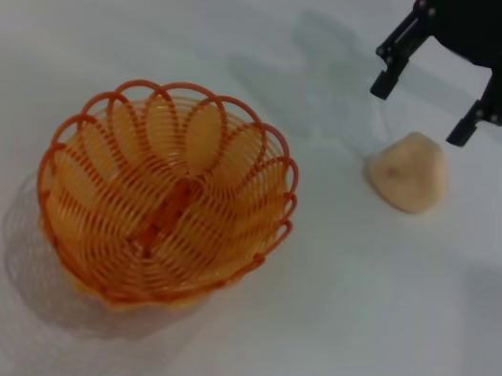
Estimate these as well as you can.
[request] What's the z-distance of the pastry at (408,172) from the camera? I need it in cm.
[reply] The depth is 43.4 cm.
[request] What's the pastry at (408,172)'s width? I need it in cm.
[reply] 5.5 cm
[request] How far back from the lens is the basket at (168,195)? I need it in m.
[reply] 0.355 m.
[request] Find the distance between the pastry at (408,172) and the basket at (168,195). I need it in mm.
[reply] I get 192 mm.
